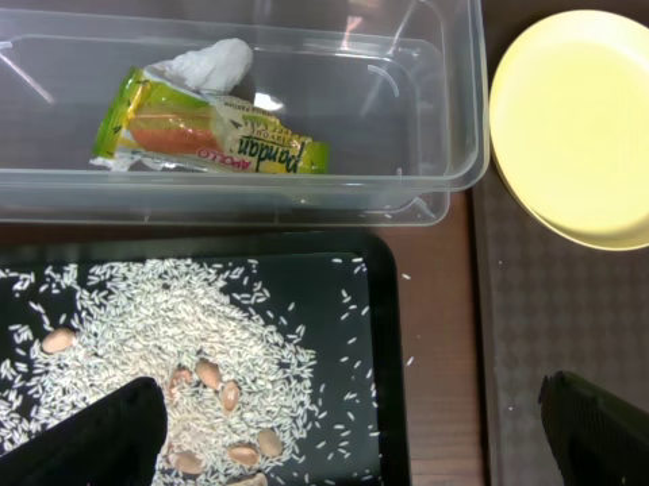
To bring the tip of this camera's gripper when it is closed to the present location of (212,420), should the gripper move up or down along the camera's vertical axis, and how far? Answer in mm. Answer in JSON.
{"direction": "down", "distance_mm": 78}

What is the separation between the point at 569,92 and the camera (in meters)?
0.333

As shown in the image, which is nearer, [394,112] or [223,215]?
[223,215]

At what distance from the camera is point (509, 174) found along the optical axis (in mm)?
319

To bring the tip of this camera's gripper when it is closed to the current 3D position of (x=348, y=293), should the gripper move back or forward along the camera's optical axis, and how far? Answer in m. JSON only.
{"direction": "forward", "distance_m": 0.205}

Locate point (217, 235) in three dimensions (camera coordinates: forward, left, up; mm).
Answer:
(297, 71, 5)

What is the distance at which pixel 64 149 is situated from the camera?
297 millimetres

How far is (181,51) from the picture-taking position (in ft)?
1.018

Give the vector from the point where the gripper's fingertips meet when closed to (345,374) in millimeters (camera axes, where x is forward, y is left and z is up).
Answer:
(198, -10, -54)

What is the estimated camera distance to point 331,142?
1.023ft

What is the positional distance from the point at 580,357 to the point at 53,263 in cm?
36.5

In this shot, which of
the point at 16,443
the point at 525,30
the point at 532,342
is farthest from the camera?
the point at 525,30

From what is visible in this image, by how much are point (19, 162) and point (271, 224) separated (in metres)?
0.167

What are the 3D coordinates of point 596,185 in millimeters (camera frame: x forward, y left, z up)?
(325, -210, 44)

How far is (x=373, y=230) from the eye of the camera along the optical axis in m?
0.308

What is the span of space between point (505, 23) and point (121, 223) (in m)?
0.321

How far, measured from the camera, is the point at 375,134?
1.035 ft

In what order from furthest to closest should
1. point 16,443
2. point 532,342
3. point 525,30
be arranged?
1. point 525,30
2. point 532,342
3. point 16,443

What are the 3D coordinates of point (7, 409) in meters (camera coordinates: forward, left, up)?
(0.272, 0.190, -0.100)

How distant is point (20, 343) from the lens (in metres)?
0.277

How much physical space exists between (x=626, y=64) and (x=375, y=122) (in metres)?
0.215

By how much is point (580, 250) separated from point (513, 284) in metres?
0.062

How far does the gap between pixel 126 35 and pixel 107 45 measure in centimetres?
1.4

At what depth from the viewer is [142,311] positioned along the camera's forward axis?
0.936ft

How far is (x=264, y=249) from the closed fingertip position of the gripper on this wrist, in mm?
209

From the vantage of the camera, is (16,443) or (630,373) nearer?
(16,443)
